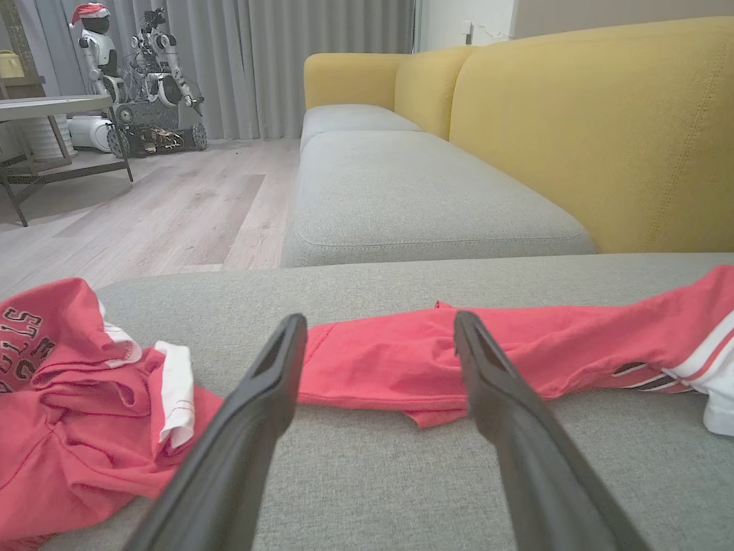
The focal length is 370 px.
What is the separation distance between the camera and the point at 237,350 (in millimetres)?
299

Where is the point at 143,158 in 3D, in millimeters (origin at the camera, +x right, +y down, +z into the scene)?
(-1618, -851, 2755)

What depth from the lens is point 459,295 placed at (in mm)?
372

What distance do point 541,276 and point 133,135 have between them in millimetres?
3183

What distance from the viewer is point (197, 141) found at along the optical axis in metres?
2.999

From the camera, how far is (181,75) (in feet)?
9.486

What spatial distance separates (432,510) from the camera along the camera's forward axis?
0.615 ft

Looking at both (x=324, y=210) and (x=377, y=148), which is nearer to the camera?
(x=324, y=210)

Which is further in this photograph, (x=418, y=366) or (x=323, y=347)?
(x=323, y=347)

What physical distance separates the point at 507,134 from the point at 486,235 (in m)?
0.581

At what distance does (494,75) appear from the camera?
1146 millimetres

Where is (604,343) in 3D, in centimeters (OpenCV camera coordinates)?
(16.2, 4.7, 24.6)

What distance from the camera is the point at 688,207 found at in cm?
57.4

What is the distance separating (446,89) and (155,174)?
1798mm

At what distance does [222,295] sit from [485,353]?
0.350m

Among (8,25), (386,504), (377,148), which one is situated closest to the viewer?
(386,504)

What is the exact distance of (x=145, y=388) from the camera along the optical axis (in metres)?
0.229

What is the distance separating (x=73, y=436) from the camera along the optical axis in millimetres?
192

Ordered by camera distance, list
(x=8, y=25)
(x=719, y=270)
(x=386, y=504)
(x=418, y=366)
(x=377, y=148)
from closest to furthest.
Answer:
(x=386, y=504) < (x=418, y=366) < (x=719, y=270) < (x=377, y=148) < (x=8, y=25)

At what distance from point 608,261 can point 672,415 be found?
0.866 feet

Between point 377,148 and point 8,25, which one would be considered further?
point 8,25

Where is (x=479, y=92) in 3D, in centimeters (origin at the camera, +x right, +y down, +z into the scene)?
(37.6, -61.4, 125.9)

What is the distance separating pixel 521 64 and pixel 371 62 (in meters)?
1.824
